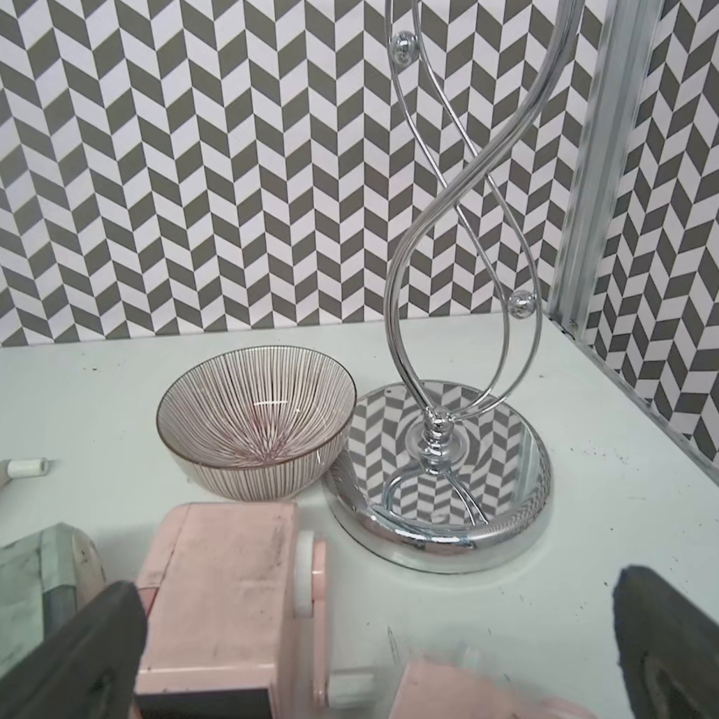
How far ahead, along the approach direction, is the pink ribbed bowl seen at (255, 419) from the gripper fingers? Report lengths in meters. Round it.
0.24 m
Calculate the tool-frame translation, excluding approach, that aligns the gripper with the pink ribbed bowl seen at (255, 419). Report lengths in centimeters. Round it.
5 cm left, 14 cm down
